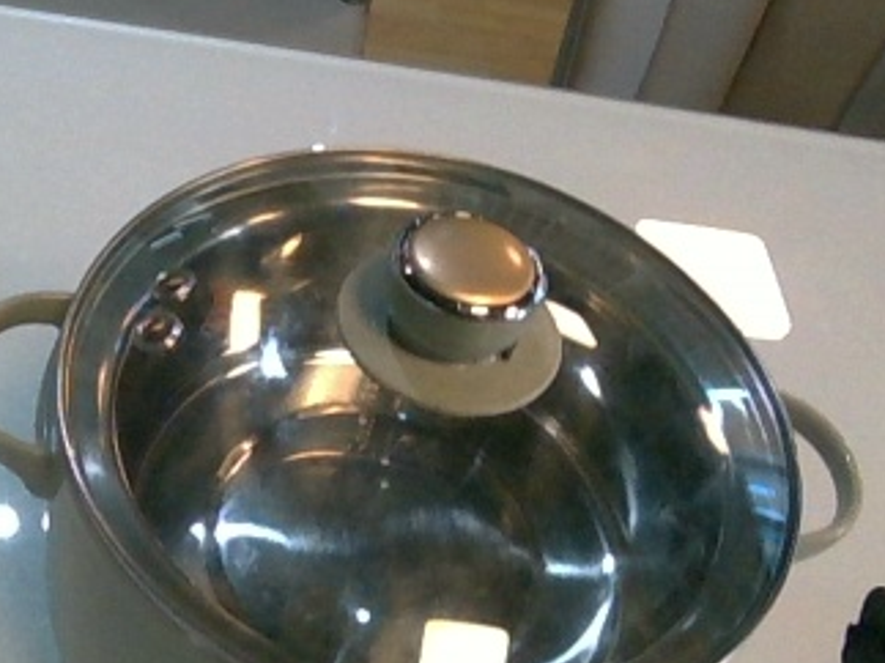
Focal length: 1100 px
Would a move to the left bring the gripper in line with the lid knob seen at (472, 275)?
nope
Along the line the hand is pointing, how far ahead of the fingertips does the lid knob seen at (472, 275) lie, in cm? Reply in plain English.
Along where the gripper points, the separation between its tips and the lid knob seen at (472, 275) is 20.2 cm.
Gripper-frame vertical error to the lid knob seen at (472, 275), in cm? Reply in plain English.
The TCP, moving up or down in the gripper's frame to center on the lid knob seen at (472, 275), needs to go 5.7 cm down.
